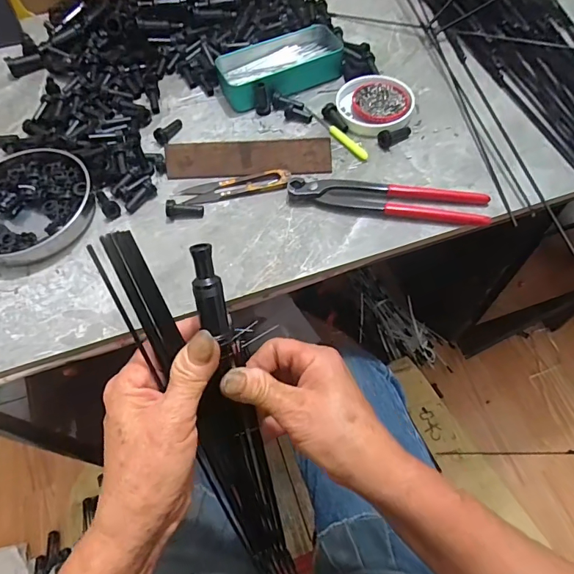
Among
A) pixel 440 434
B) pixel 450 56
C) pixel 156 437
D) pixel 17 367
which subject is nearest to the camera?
pixel 156 437

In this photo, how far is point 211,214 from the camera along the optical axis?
0.45m

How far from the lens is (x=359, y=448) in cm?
25.9

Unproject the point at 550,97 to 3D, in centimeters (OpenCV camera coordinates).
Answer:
(31.2, -22.5, 50.6)

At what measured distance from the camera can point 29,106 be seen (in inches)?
22.54

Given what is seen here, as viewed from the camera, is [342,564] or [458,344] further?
[458,344]

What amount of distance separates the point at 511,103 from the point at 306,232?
1.023 feet

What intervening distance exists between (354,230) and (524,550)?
28.8 centimetres

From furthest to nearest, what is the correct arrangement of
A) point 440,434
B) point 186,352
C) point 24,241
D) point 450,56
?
point 440,434, point 450,56, point 24,241, point 186,352

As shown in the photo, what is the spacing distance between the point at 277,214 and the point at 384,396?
9.78 inches

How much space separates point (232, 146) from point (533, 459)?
1.07m

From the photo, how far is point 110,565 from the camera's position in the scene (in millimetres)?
227

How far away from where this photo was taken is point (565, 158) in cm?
46.2

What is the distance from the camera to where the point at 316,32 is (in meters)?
0.57

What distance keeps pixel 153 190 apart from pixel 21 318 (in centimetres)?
18.3

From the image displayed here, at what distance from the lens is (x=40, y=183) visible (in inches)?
18.44

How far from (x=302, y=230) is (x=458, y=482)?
2.967 ft

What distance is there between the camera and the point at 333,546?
45.5 cm

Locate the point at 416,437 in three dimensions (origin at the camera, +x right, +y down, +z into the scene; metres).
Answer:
(0.148, 0.172, 0.487)

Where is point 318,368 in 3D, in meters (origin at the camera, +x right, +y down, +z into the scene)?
(0.021, 0.054, 0.284)

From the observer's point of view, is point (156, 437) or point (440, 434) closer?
point (156, 437)

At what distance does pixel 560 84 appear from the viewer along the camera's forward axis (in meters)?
0.51

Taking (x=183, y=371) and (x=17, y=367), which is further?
(x=17, y=367)
